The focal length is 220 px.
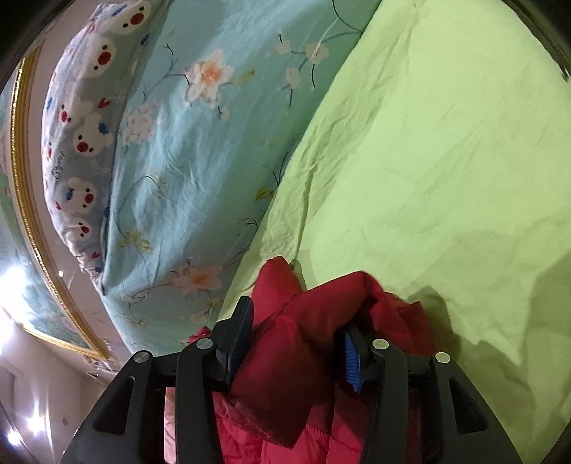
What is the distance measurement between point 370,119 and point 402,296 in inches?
6.44

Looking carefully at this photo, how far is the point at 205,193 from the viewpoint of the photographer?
0.264 metres

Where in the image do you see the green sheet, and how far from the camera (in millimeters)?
[446,160], 115 millimeters

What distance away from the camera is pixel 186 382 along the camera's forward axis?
5.5cm

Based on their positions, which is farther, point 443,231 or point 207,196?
point 207,196

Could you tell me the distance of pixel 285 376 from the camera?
0.075 meters

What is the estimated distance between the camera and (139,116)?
210 mm

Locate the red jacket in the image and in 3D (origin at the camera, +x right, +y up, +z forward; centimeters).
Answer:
(303,332), at (0.6, -3.7, 8.8)

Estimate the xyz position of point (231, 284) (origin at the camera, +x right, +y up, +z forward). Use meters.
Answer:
(-0.110, -0.077, 0.407)

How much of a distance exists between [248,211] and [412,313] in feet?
0.811

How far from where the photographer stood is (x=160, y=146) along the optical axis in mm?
228

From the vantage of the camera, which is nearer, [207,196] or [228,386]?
[228,386]

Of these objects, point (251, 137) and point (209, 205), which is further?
point (209, 205)

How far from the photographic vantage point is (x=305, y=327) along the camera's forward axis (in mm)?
88

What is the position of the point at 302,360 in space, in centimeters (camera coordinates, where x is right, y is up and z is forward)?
(0.6, -4.8, 8.2)

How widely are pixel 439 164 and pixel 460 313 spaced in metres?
0.101

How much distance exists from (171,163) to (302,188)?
170 millimetres

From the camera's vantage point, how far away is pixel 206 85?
193 millimetres

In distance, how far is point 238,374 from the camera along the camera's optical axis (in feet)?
0.235
